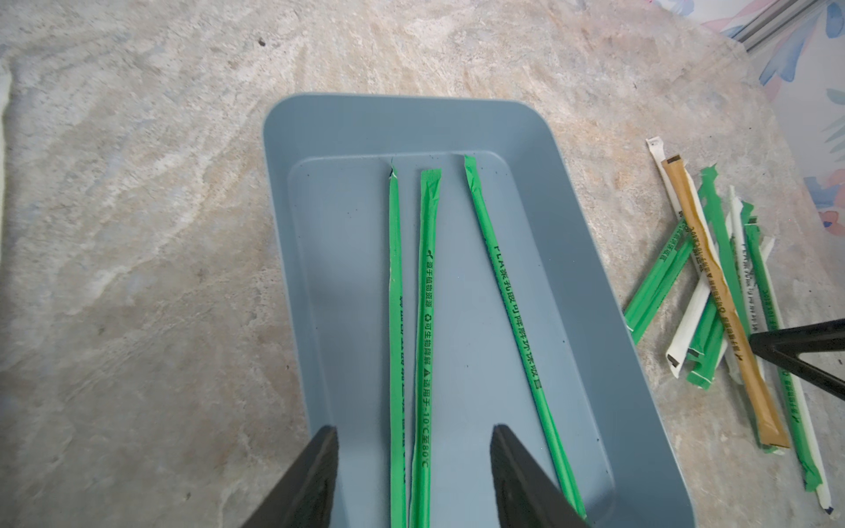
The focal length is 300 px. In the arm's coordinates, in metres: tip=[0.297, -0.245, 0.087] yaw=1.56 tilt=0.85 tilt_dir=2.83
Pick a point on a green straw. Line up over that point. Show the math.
Green straw: at (552, 438)
Spot straight below the gripper: (377, 412)
Gap right in the image ~ 0.107 m
Gap up in the image ~ -0.017 m
Image right, in the arm's axes = (cos(yaw), sin(yaw)) = (cos(1.56), sin(1.56)) = (0.011, 1.000)
Image up, in the arm's axes = (-sin(yaw), cos(yaw)) = (-1.000, 0.011)
Move = gap right * image right + gap up * image up = 0.107 * (0.011, 1.000) + (-0.017) * (-1.000, 0.011) = (0.018, 0.107) m
Goal = tip + move = (0.297, -0.245) + (0.018, 0.107) = (0.315, -0.138) m
Length of the move = sqrt(0.018**2 + 0.107**2) = 0.109 m
Lined up to begin with (within 0.02 m)? 0.109 >= 0.02, so no
